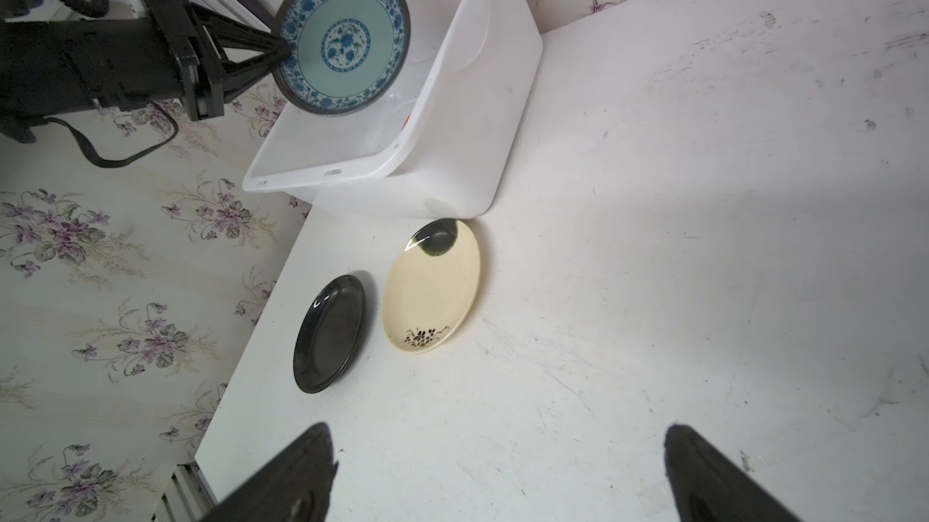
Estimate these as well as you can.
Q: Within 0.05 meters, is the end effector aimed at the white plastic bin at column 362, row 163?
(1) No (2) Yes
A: (1)
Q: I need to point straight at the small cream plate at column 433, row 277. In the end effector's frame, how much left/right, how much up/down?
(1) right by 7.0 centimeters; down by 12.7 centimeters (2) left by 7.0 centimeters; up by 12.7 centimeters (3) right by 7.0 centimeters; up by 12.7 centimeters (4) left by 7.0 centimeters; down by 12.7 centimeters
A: (4)
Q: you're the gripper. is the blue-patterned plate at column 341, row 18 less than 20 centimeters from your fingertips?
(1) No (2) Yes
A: (1)
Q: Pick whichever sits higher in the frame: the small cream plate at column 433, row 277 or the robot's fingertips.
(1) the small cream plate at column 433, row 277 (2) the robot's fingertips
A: (1)
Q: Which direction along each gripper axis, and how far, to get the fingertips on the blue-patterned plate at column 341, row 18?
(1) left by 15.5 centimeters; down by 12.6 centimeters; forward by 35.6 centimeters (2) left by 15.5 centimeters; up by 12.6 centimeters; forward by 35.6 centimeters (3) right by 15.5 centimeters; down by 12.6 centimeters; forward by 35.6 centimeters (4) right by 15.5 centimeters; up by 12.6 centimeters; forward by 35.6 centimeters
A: (2)
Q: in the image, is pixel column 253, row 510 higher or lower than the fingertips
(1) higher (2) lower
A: (2)
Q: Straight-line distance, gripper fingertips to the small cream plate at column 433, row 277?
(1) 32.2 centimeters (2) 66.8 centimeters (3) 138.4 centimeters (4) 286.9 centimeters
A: (1)
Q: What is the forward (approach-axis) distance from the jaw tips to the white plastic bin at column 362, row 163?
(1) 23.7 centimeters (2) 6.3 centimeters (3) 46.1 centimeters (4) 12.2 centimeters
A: (1)
